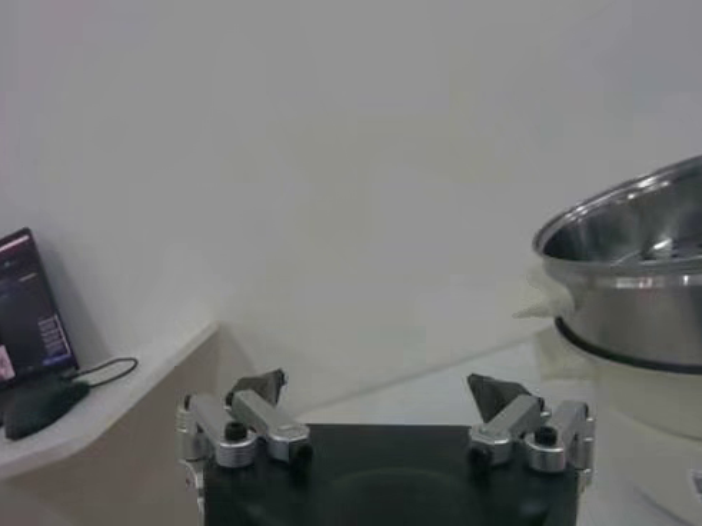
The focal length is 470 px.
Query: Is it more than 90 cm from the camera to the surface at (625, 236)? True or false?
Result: false
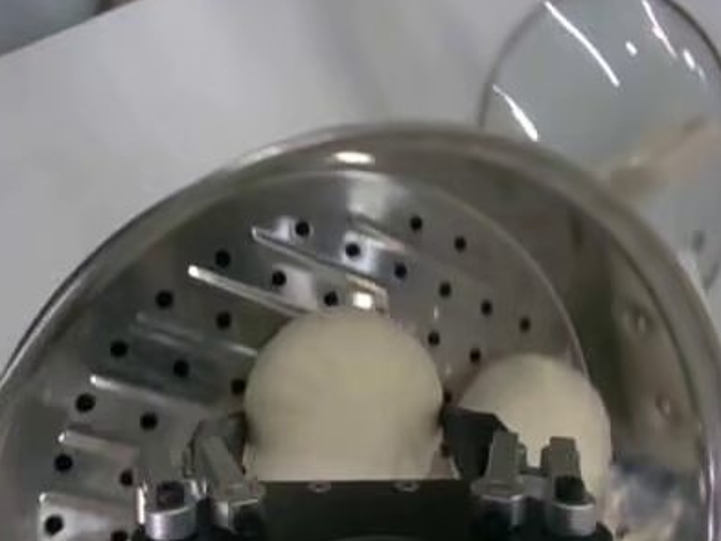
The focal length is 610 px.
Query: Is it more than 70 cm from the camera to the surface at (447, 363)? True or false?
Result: false
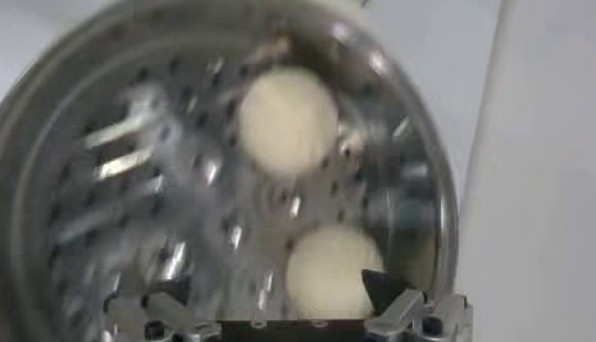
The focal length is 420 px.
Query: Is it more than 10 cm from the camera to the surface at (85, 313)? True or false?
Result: true
